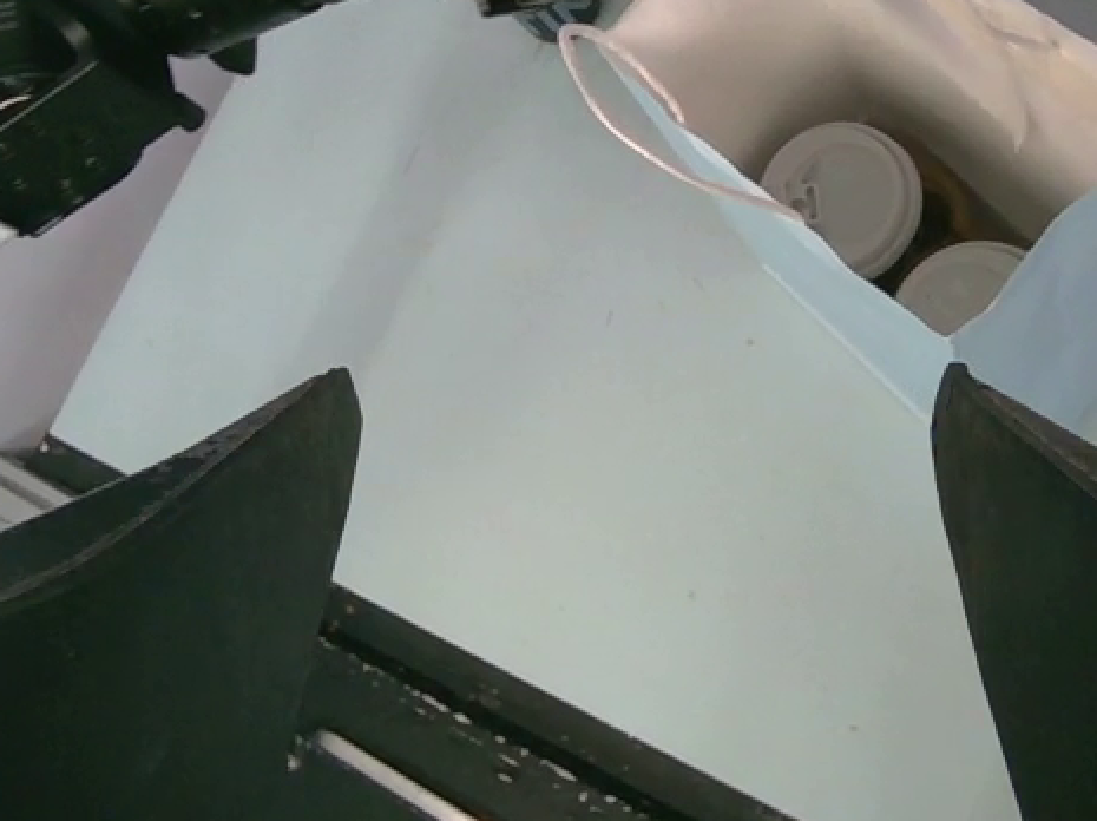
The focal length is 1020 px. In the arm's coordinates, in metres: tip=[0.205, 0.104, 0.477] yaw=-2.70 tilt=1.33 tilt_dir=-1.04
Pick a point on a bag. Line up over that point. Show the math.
Bag: at (822, 22)
Where the gripper would land: (965, 640)
Gap right in the picture ~ -0.018 m
Gap up in the picture ~ 0.289 m
Picture right, in the arm's axes = (cos(yaw), sin(yaw)) = (cos(-2.70), sin(-2.70)) = (-0.904, -0.427)
Picture up, in the arm's axes = (-sin(yaw), cos(yaw)) = (0.427, -0.904)
Move = gap right * picture right + gap up * picture up = -0.018 * (-0.904, -0.427) + 0.289 * (0.427, -0.904) = (0.140, -0.254) m
Target = tip + move = (0.205, 0.104) + (0.140, -0.254) = (0.345, -0.150) m
Distance to move = sqrt(0.140**2 + (-0.254)**2) = 0.290 m
Lined up to begin with (within 0.02 m)? 0.290 >= 0.02, so no
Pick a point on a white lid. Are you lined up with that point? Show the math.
White lid: at (841, 175)
Where the gripper would land: (965, 640)
Gap right in the picture ~ -0.026 m
Gap up in the picture ~ 0.230 m
Picture right, in the arm's axes = (cos(yaw), sin(yaw)) = (cos(-2.70), sin(-2.70)) = (-0.904, -0.427)
Picture up, in the arm's axes = (-sin(yaw), cos(yaw)) = (0.427, -0.904)
Move = gap right * picture right + gap up * picture up = -0.026 * (-0.904, -0.427) + 0.230 * (0.427, -0.904) = (0.122, -0.197) m
Target = tip + move = (0.205, 0.104) + (0.122, -0.197) = (0.327, -0.093) m
Distance to move = sqrt(0.122**2 + (-0.197)**2) = 0.232 m
Lined up (within 0.02 m)? 0.232 >= 0.02, so no
